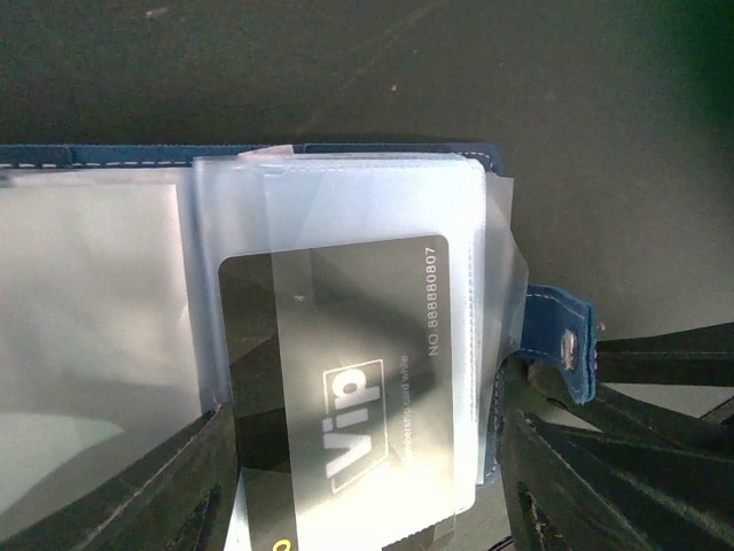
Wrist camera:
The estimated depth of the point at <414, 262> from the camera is 10.5 centimetres.
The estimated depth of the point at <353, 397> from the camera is 10.3 centimetres.
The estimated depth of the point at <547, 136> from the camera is 13.6 centimetres.
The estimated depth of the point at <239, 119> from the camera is 9.4 centimetres.
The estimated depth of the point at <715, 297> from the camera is 20.0 centimetres.
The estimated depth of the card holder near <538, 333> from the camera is 12.9 centimetres.
